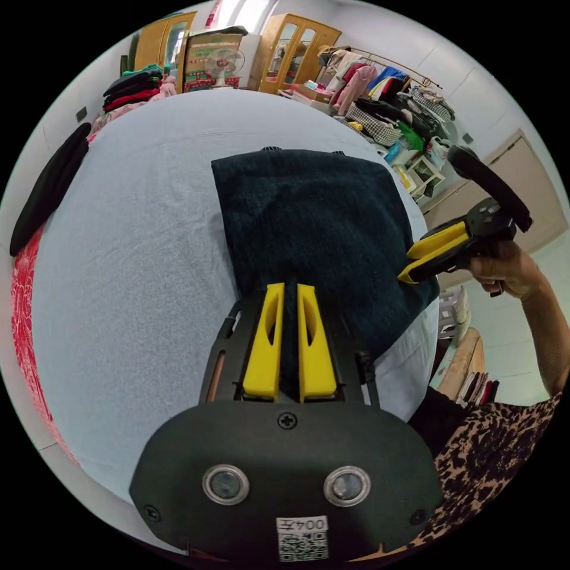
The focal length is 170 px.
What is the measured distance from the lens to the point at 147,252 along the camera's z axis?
159mm

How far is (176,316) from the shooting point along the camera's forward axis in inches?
6.05

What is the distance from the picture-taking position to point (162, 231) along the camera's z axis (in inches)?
6.69

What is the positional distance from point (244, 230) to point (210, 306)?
86 millimetres

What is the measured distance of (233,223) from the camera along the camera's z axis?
0.516 feet

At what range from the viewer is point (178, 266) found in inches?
6.56

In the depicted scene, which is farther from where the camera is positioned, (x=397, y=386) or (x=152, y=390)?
(x=397, y=386)

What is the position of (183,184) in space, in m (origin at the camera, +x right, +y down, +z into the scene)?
(-0.157, -0.160, 0.194)

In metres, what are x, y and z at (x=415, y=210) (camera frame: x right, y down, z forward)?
(0.365, -0.229, 0.365)

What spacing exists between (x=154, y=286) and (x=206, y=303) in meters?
0.066

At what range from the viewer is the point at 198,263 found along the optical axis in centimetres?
17.3

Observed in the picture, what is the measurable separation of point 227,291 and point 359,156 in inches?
19.55

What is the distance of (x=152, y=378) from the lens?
12.8cm

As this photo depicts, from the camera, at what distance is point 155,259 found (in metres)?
0.160

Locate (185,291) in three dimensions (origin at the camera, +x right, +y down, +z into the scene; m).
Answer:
(-0.110, 0.001, 0.163)

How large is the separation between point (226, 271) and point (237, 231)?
0.157 feet

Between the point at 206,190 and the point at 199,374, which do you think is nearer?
the point at 199,374

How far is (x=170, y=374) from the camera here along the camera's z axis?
136 mm

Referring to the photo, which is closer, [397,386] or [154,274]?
[154,274]

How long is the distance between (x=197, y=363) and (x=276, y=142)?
41.6 centimetres

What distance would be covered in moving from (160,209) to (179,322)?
0.521 feet
